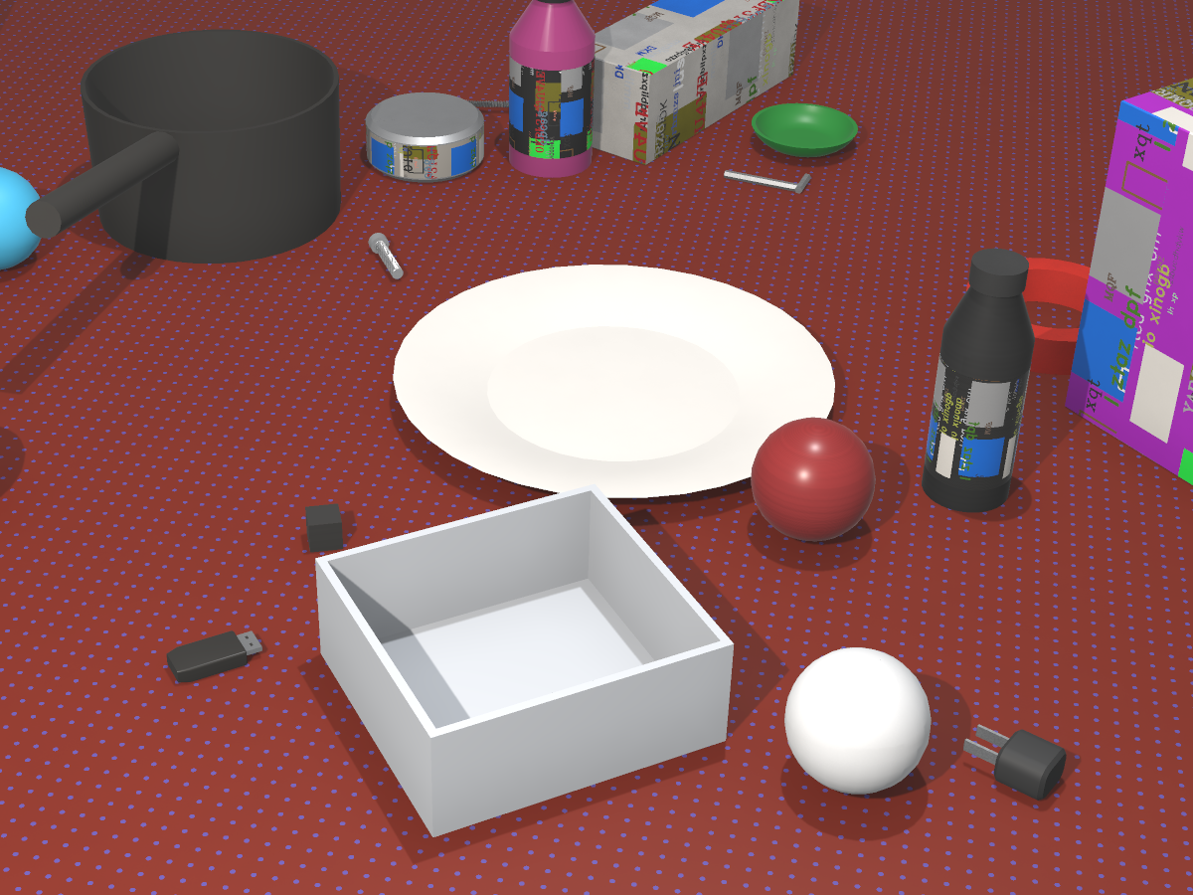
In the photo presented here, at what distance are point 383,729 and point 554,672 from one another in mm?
100

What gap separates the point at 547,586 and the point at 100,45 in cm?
79.5

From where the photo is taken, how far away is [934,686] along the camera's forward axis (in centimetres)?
101.4

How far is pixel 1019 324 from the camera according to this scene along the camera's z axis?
108.3cm

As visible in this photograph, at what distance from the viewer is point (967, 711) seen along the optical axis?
999 millimetres

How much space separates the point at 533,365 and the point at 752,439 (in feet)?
0.51

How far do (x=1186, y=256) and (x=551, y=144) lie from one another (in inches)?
19.75

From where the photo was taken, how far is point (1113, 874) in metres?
0.91

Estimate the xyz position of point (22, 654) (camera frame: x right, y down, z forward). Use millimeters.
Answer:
(-285, 103, 1015)

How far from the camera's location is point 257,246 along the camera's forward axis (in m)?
1.35

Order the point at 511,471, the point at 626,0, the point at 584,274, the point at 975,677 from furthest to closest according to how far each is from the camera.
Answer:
the point at 626,0 → the point at 584,274 → the point at 511,471 → the point at 975,677

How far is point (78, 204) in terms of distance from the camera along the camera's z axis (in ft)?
3.84

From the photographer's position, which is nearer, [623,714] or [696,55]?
[623,714]

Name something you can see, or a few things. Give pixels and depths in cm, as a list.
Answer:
- box (685,70): 149.0 cm
- plug (1021,761): 94.2 cm

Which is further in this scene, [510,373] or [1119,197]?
[510,373]

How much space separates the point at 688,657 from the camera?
0.94 meters

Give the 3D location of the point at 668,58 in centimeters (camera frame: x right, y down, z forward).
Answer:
(5.2, -28.1, 147.6)

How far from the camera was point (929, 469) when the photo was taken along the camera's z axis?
3.752 ft
